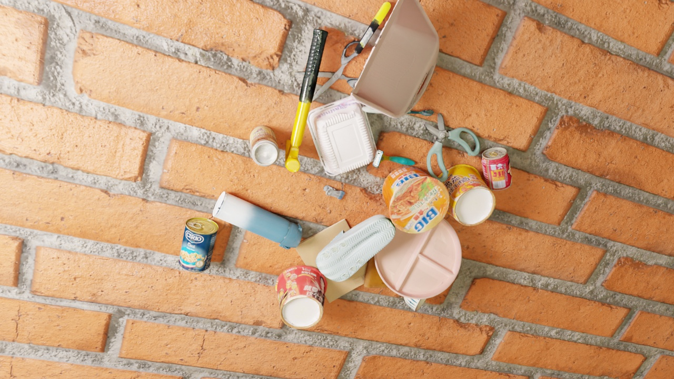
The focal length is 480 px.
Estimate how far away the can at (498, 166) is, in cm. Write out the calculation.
Opposite edges: (493, 147), (499, 190)
Real size ≈ 11.0 cm
Apparent size = √((499 − 493)² + (190 − 147)²) = 43 px
Distance = focal length × real size ÷ apparent size = 480 × 11.0 ÷ 43 = 122.8 cm
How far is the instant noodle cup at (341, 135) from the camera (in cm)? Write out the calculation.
Opposite edges: (332, 102), (355, 169)
Real size ≈ 16.4 cm
Apparent size = √((355 − 332)² + (169 − 102)²) = 71 px
Distance = focal length × real size ÷ apparent size = 480 × 16.4 ÷ 71 = 110.9 cm
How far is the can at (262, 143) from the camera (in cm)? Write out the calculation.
Opposite edges: (264, 126), (264, 166)
Real size ≈ 8.8 cm
Apparent size = 166 − 126 = 40 px
Distance = focal length × real size ÷ apparent size = 480 × 8.8 ÷ 40 = 105.6 cm
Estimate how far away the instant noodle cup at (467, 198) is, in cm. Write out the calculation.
Opposite edges: (469, 165), (469, 226)
Real size ≈ 15.4 cm
Apparent size = 226 − 165 = 61 px
Distance = focal length × real size ÷ apparent size = 480 × 15.4 ÷ 61 = 121.2 cm
